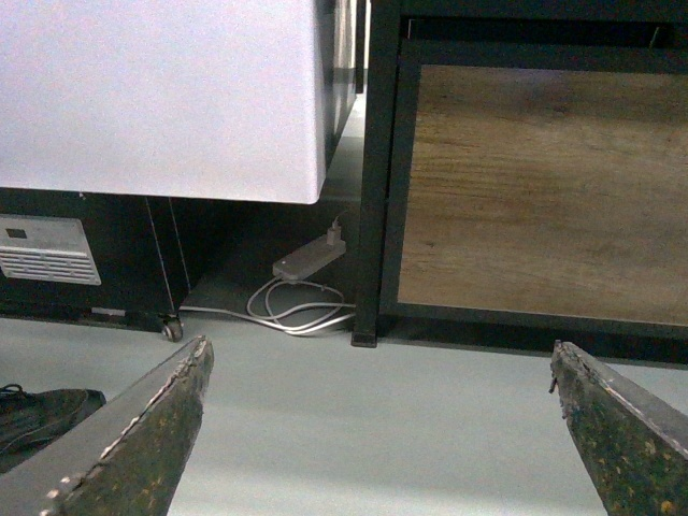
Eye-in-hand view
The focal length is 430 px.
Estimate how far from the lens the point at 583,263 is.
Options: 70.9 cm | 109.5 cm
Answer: 70.9 cm
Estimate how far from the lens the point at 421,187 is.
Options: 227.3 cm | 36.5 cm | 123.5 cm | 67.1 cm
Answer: 67.1 cm
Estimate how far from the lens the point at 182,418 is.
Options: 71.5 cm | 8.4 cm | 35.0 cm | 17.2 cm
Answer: 8.4 cm
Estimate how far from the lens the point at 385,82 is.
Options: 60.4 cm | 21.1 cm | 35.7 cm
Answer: 60.4 cm
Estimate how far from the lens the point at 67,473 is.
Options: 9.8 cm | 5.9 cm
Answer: 5.9 cm
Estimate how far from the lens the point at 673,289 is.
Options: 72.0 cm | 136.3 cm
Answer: 72.0 cm
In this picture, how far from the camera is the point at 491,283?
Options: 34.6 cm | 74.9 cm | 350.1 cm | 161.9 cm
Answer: 74.9 cm
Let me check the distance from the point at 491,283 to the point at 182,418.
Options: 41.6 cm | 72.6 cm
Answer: 72.6 cm
